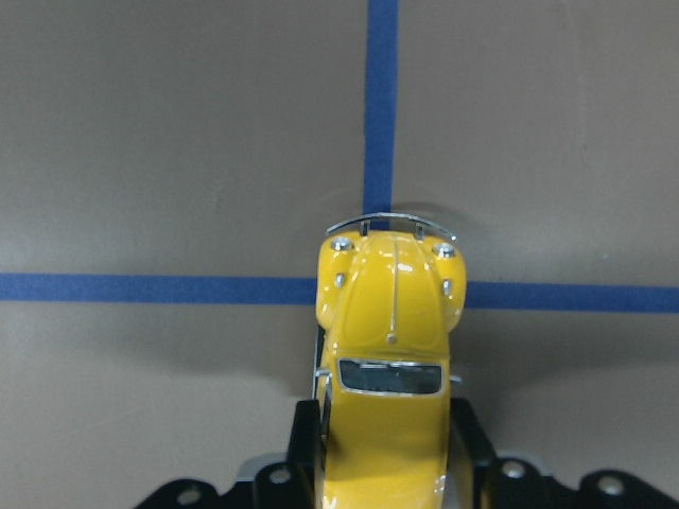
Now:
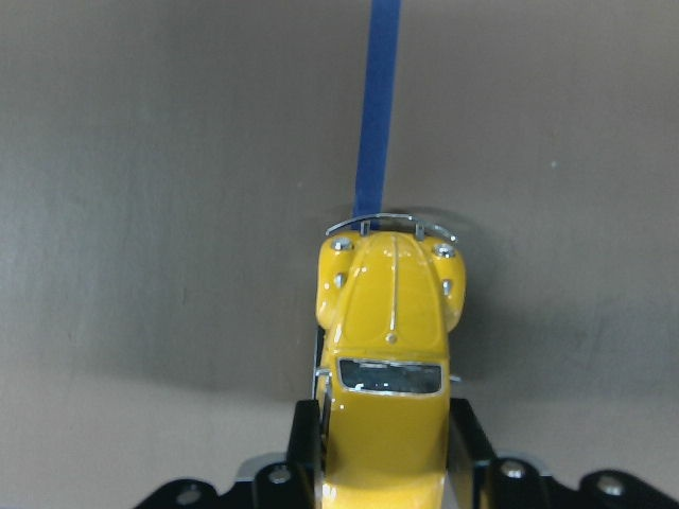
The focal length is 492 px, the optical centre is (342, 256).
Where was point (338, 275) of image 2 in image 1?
moved
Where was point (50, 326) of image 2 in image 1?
out of view
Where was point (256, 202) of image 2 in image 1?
out of view
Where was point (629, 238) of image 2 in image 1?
out of view
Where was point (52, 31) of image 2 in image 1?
[65, 442]
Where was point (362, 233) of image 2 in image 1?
moved
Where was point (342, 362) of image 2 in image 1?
moved
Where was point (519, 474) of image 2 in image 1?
on the gripper
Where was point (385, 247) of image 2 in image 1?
moved
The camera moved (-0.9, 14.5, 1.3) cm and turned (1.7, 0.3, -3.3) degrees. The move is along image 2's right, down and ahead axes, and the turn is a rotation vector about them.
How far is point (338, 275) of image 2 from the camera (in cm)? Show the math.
In image 1: it moved, so can't triangulate
Depth by eye ≈ 15.6 cm
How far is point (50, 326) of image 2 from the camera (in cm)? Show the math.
In image 1: out of view, so can't triangulate
Depth by eye ≈ 17.6 cm
